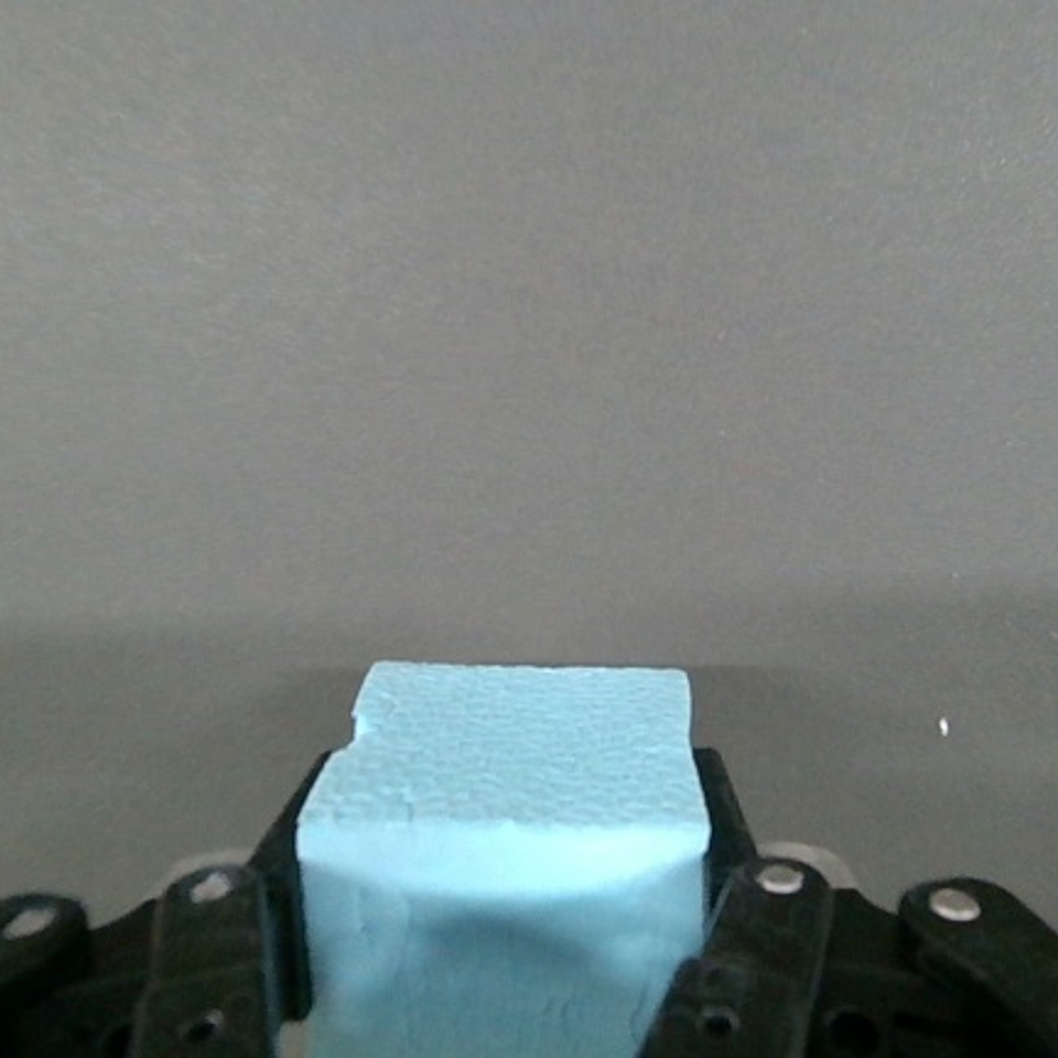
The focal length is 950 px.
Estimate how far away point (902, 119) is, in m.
0.199
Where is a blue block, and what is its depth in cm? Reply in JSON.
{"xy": [501, 843], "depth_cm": 11.9}
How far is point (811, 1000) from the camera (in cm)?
8.9
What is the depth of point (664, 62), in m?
0.200
